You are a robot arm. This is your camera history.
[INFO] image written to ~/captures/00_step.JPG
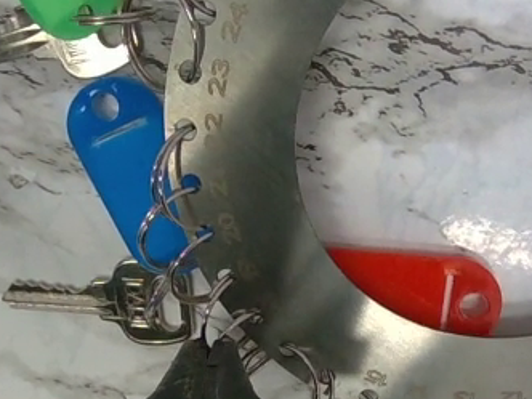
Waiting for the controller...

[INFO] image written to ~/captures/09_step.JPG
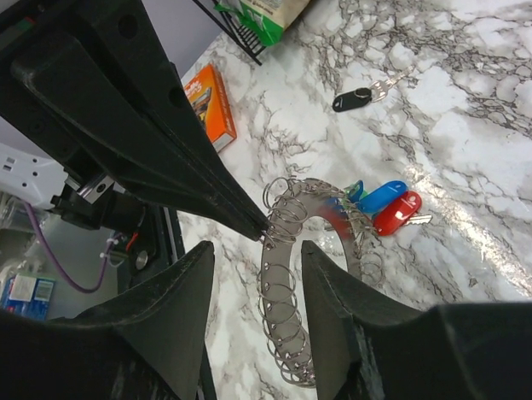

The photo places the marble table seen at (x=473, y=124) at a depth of 28 centimeters.
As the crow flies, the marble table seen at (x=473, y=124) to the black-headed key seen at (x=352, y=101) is 13 centimeters.
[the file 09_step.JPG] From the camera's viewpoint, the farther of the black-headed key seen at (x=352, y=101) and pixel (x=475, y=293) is the black-headed key seen at (x=352, y=101).
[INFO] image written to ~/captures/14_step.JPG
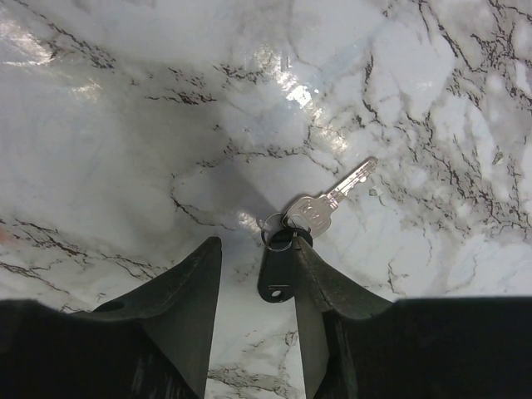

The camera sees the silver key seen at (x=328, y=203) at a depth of 16 centimeters.
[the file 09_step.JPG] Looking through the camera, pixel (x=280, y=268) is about 19 centimeters away.
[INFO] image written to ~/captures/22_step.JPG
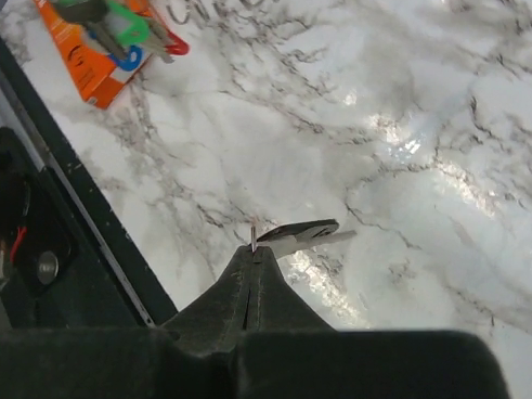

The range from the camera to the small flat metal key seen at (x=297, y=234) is 17 centimeters.
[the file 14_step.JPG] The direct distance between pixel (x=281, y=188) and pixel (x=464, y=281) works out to 15 centimeters.
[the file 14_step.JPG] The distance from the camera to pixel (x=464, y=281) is 21 centimeters.
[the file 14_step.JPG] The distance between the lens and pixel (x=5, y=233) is 13 centimeters.
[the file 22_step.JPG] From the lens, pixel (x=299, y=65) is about 31 centimeters away.
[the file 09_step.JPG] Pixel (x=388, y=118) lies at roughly 34 centimeters from the camera.
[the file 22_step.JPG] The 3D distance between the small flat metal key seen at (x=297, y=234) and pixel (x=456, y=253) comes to 12 centimeters.
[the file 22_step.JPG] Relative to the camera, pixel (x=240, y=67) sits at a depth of 34 centimeters.
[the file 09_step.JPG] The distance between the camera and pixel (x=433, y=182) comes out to 29 centimeters.
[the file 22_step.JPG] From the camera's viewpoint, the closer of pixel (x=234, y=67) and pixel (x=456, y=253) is pixel (x=456, y=253).
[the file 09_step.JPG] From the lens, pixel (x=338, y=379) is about 7 centimeters away.
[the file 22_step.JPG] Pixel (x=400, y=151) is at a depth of 26 centimeters.
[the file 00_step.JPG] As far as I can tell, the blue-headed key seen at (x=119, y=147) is 14 centimeters from the camera.
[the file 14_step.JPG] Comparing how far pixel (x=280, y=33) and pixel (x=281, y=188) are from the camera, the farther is pixel (x=281, y=188).
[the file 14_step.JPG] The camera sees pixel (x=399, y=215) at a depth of 17 centimeters.
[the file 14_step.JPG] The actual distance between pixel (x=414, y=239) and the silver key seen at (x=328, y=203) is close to 6 centimeters.
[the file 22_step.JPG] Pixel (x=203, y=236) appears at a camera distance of 33 centimeters.
